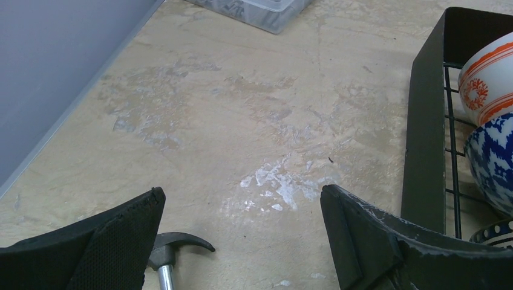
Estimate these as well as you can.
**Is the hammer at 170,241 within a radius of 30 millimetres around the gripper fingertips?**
No

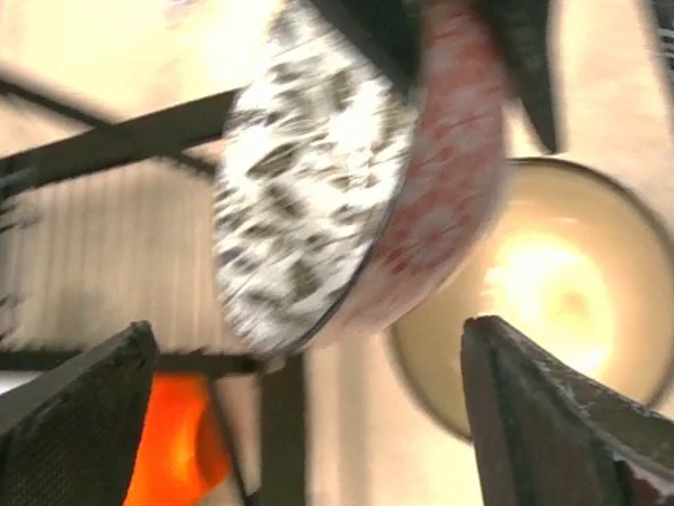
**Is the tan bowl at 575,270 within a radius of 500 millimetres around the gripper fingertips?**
Yes

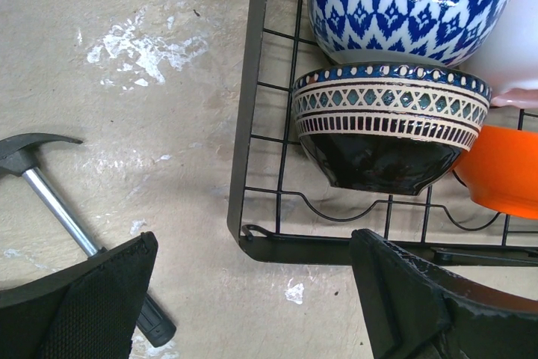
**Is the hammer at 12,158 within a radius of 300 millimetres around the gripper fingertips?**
Yes

